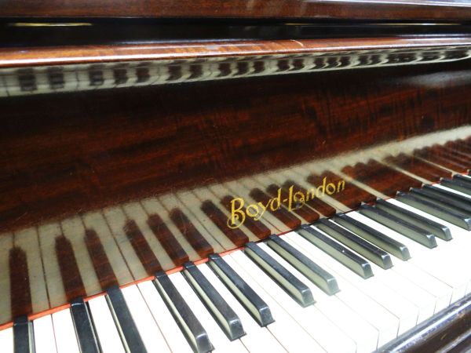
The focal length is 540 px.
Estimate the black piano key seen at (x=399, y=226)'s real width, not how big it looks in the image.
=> 1.2 cm
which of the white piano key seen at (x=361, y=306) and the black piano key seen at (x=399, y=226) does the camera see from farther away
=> the black piano key
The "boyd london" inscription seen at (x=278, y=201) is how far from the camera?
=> 47.5 cm
